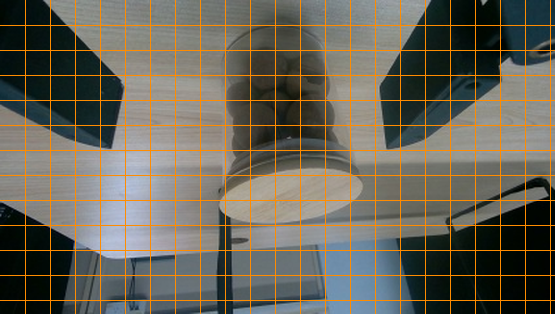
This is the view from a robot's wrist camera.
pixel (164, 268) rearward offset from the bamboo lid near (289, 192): 1380mm
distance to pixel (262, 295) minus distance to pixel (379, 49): 1356mm
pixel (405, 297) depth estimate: 1619mm
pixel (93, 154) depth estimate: 233mm
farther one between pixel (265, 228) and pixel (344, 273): pixel (344, 273)
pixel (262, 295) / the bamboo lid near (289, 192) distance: 1571mm
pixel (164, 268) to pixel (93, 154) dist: 1482mm
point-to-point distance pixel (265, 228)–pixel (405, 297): 1516mm
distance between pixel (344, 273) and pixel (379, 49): 1697mm
